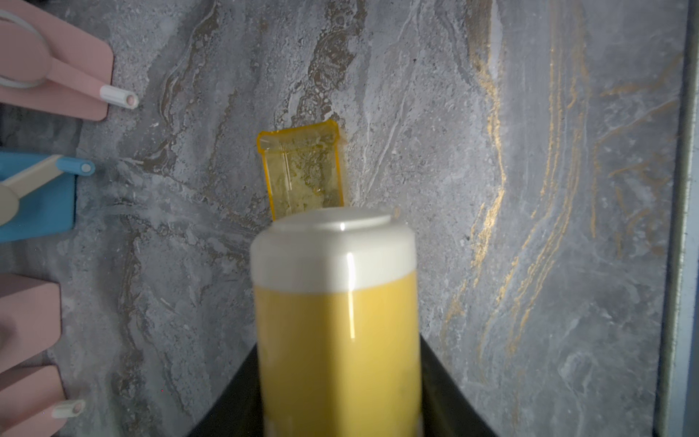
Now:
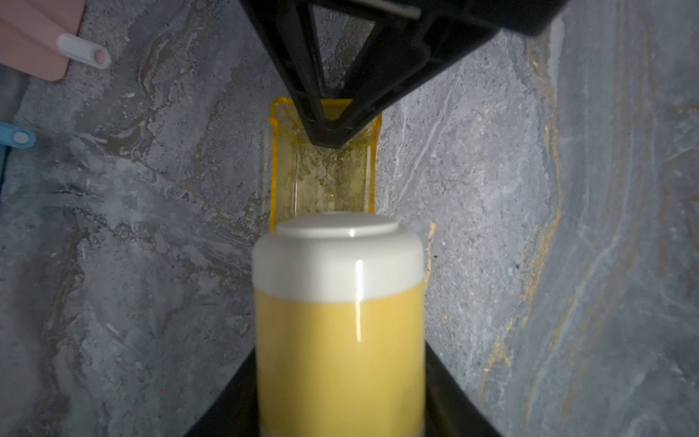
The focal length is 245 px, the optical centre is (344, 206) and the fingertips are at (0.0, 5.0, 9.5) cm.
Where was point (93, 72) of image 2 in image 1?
[126, 110]
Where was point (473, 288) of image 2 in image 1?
[432, 258]
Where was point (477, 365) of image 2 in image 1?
[438, 318]
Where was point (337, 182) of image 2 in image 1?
[318, 180]
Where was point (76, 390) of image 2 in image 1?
[146, 345]
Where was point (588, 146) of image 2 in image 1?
[526, 132]
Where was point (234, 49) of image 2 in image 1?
[228, 79]
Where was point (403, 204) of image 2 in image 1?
[371, 194]
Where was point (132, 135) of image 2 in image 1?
[160, 156]
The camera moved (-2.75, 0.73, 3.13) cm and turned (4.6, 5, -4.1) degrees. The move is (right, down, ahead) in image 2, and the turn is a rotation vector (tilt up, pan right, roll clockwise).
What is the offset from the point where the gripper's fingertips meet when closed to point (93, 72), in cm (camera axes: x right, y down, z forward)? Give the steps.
In image 1: (126, 110)
Lens distortion: small
Corrected for the turn = (126, 110) rotated by (-4.6, -5, 4.1) degrees = (100, 108)
Shift in y = 108 - 72 = 36 px
Pixels from centre = 108 - 206 = -98 px
Depth = (focal length * move down - pixels from centre * move ahead) / shift = (245 * 0.73 - (-98) * 3.13) / 36 = (178.85 - (-306.74)) / 36 = 485.59 / 36 = 13.5 cm
Right of the camera ≈ -14.0 cm
Down from the camera ≈ -6.9 cm
From the fingertips = (right, down, depth) - fingertips = (-14.0, -6.9, 13.5) - (0.0, 5.0, 9.5) = (-14.0, -11.9, 4.0) cm
Would the fingertips close on that exact spot? no
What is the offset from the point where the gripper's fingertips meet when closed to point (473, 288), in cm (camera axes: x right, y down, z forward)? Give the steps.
In image 1: (432, 258)
Lens distortion: small
Corrected for the turn = (432, 258) rotated by (-4.6, -5, 4.1) degrees = (406, 283)
Shift in x = 406 - 473 = -67 px
Pixels from centre = 406 - 344 = 62 px
Depth = (focal length * move right - pixels from centre * move ahead) / shift = (245 * (-2.75) - 62 * 3.13) / (-67) = (-673.75 - 194.06) / (-67) = -867.81 / (-67) = 13.0 cm
Right of the camera ≈ 6.9 cm
Down from the camera ≈ 4.1 cm
From the fingertips = (right, down, depth) - fingertips = (6.9, 4.1, 13.0) - (0.0, 5.0, 9.5) = (6.9, -0.9, 3.5) cm
Would the fingertips close on that exact spot? no
